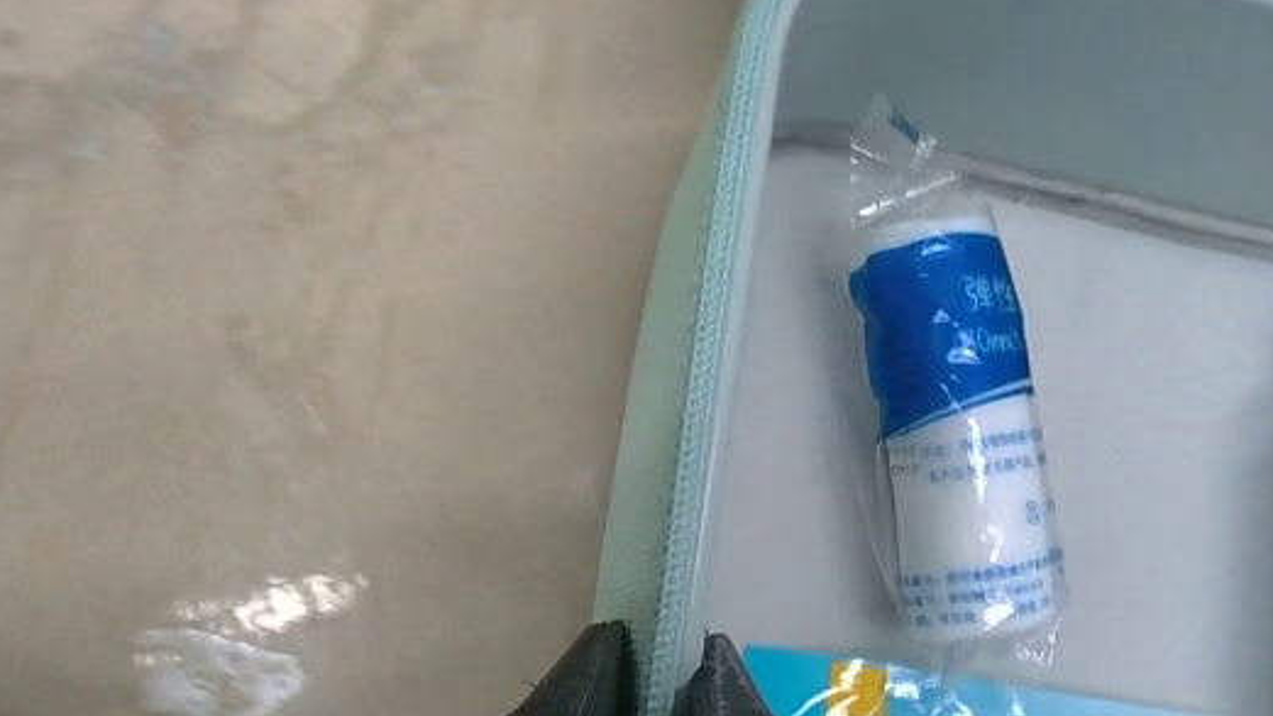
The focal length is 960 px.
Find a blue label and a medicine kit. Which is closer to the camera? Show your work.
Blue label: pixel (934, 299), depth ≈ 19.7 cm
Medicine kit: pixel (1152, 172), depth ≈ 22.6 cm
Comparison: 19.7 < 22.6
Closer to the camera: blue label
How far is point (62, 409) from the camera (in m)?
0.189
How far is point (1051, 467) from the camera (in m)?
0.229
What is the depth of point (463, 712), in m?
0.198
